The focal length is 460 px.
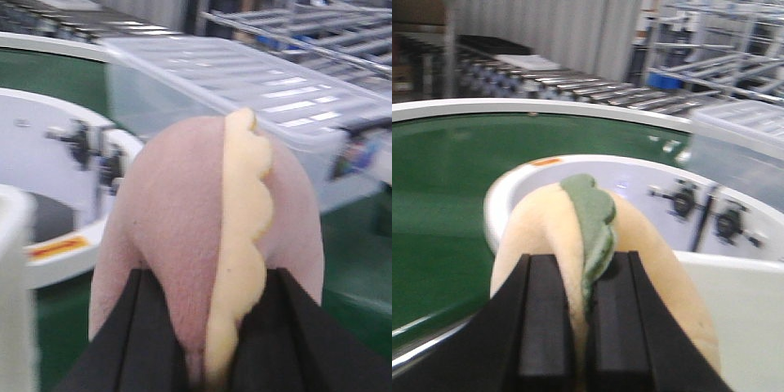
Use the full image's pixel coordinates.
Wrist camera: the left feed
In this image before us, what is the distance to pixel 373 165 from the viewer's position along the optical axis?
2.750ft

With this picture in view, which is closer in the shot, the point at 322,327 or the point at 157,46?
the point at 322,327

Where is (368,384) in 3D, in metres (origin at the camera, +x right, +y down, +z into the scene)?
(0.026, 0.029, 0.073)

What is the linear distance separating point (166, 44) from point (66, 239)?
0.631 meters

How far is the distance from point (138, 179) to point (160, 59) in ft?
2.897

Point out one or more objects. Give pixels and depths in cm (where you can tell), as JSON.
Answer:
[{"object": "clear lidded plastic bin", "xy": [246, 89]}, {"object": "pink plush toy", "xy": [185, 212], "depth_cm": 10.9}]

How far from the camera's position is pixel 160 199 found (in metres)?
0.115

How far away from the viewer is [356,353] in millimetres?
82

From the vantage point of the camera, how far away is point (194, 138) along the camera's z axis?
4.63 inches

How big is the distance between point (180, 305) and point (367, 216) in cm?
79.6

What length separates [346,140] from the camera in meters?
0.715

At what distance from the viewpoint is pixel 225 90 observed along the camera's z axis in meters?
0.844

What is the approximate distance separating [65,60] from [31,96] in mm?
485

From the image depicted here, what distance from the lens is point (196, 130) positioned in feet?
0.391

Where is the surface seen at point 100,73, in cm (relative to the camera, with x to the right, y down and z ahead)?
(-28.4, -36.4, 138.5)

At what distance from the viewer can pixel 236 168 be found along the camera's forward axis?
0.109 metres

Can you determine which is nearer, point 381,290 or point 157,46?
point 381,290

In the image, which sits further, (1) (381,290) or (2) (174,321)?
(1) (381,290)
